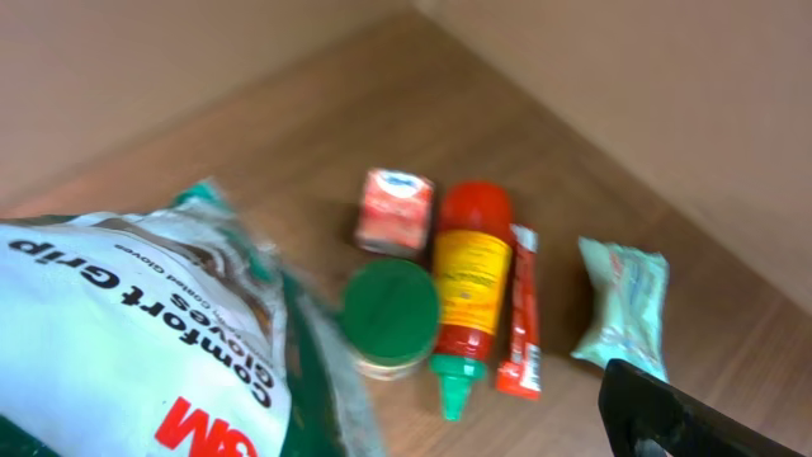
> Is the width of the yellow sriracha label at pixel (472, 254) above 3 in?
no
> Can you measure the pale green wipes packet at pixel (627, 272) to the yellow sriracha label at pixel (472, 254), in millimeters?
Just about 133 mm.
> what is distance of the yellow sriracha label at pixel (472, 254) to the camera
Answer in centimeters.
It's roughly 32.1 cm from the lens.
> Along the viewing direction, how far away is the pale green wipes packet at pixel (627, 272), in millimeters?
Maybe 338 mm.
